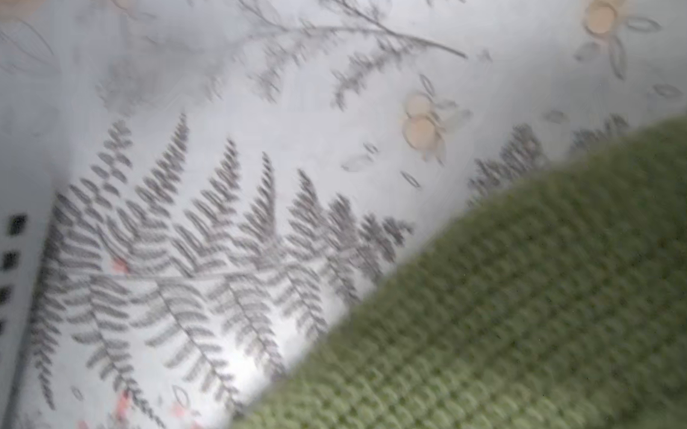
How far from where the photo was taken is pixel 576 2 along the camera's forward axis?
118mm

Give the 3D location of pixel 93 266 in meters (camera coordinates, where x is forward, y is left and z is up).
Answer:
(0.157, 0.086, -0.018)

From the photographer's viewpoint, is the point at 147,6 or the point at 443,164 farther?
the point at 147,6

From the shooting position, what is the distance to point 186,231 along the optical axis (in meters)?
0.149

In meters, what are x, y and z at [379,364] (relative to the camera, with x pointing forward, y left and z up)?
(0.126, -0.012, -0.045)

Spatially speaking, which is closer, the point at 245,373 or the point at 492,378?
the point at 492,378

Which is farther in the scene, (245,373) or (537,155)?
(245,373)

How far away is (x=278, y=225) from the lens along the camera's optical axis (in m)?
0.141

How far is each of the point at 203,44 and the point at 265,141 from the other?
3.5cm

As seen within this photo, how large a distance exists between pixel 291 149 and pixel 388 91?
0.118 feet

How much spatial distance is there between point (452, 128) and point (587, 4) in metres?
0.051

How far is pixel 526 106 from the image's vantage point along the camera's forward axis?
121 mm

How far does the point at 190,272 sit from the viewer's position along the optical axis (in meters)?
0.148

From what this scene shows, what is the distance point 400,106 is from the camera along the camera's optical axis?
13.1 centimetres

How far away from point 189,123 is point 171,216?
0.098 feet

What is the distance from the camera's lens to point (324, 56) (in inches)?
5.40

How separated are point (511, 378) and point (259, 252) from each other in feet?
0.296

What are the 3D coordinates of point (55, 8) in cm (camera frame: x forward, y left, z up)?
(16.0, 9.3, 6.2)

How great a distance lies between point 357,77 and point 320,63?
0.013 meters

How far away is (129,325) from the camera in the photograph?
154 mm

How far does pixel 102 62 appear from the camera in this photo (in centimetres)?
15.6
